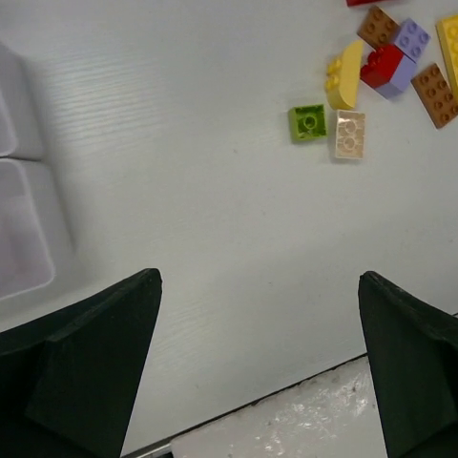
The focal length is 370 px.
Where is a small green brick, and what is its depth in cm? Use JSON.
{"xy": [307, 122], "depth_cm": 37.3}
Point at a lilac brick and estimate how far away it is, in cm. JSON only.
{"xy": [411, 40], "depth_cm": 37.0}
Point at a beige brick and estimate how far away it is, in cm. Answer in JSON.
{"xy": [350, 134], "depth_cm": 37.4}
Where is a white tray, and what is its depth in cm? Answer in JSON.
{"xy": [3, 219], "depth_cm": 32.0}
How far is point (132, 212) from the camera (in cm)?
35.0
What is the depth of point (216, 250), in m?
0.375
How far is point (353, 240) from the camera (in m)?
0.412
